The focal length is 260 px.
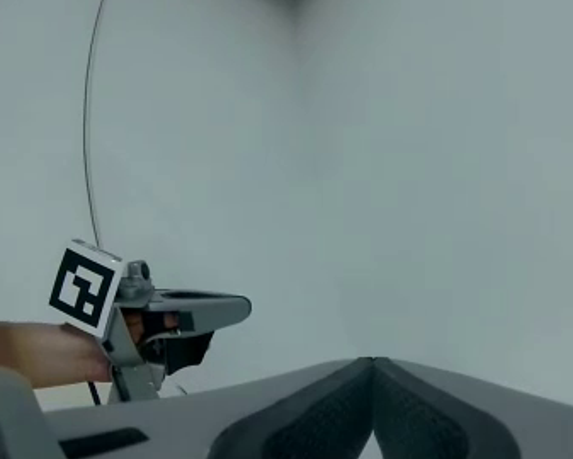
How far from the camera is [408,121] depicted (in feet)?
2.35

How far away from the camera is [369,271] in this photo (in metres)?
0.88

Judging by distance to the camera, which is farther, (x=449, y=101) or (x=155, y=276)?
(x=155, y=276)

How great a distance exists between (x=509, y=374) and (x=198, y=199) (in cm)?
107.4

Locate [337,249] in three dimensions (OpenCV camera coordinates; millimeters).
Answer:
(201, 79, 1019)

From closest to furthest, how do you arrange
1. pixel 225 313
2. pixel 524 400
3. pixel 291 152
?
pixel 524 400 < pixel 225 313 < pixel 291 152

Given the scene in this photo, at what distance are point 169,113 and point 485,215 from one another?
3.388 feet

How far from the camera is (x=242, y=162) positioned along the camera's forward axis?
3.130 ft

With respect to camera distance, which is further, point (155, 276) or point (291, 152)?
point (291, 152)

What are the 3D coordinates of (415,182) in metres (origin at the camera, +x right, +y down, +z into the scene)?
(0.387, -0.148, 0.709)

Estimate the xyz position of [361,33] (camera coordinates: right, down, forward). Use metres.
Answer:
(0.249, -0.799, 0.864)

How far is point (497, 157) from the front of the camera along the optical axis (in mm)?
494

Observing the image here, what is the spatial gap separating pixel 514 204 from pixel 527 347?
0.39 m

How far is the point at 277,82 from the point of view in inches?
43.60

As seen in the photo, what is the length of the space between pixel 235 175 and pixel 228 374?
2.143 ft

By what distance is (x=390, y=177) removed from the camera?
78.9 cm

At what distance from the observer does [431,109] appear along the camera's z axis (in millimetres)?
647

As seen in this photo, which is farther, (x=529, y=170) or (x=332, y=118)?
(x=332, y=118)

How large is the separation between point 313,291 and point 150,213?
61.8cm

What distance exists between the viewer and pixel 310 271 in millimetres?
999

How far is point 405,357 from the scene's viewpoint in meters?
0.76

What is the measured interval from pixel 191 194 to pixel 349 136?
59.6 cm

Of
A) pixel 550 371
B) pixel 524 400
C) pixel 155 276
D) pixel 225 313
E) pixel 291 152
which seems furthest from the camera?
pixel 291 152
